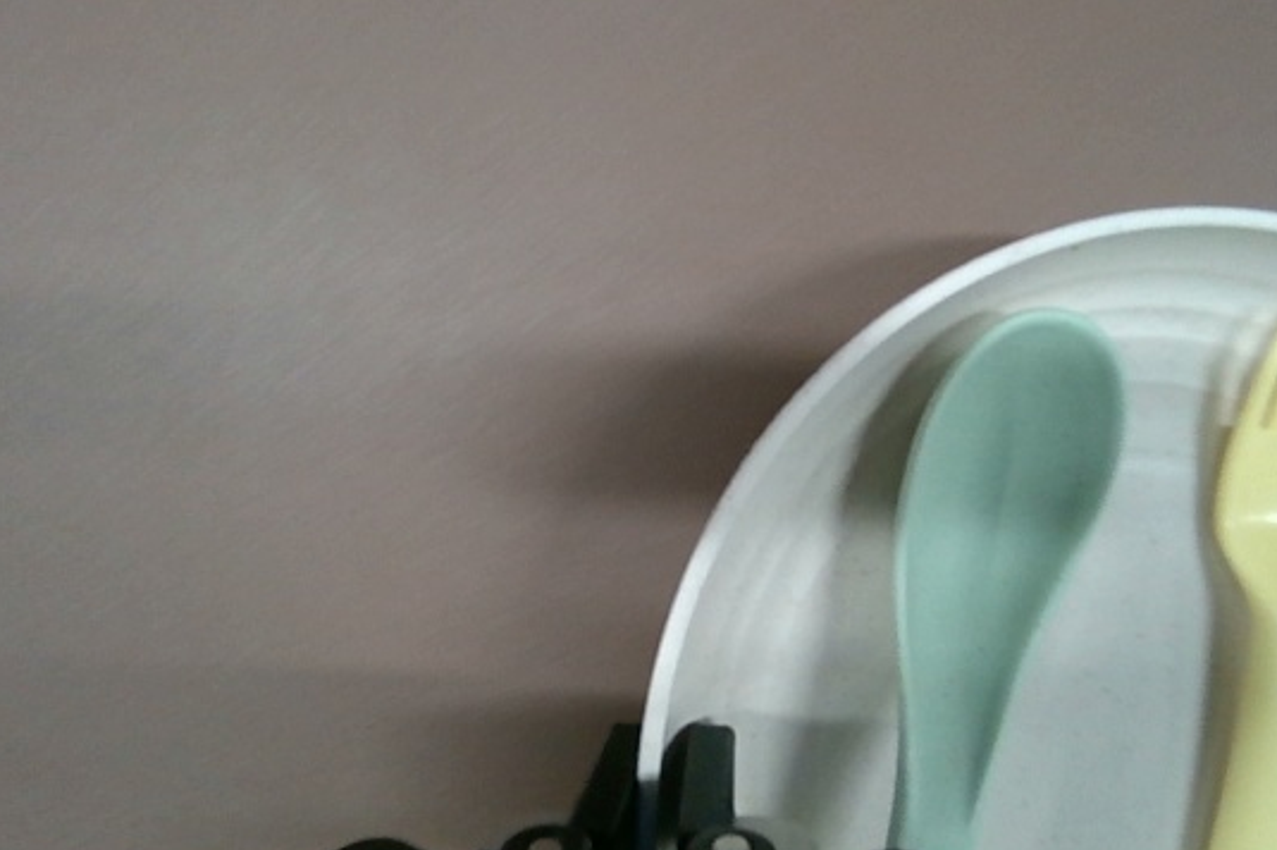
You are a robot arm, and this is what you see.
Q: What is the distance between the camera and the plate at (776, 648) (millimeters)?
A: Roughly 157 mm.
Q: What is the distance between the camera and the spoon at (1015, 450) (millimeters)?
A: Roughly 160 mm.
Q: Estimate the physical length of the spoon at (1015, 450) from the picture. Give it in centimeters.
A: Roughly 8.5 cm.
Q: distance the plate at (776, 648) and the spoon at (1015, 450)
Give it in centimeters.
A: Roughly 5.3 cm.
